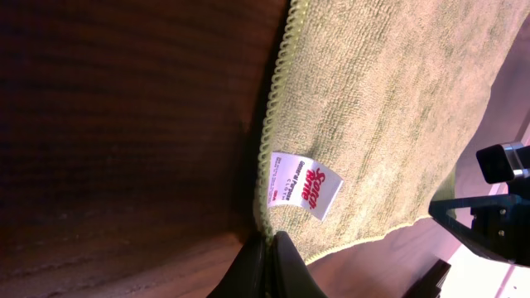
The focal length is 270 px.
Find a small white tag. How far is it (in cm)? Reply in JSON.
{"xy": [304, 183], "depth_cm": 11.7}
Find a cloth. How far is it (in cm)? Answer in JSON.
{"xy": [389, 63], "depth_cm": 13.5}
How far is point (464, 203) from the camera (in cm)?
27.8
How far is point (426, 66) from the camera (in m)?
0.16
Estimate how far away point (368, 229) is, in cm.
18.4
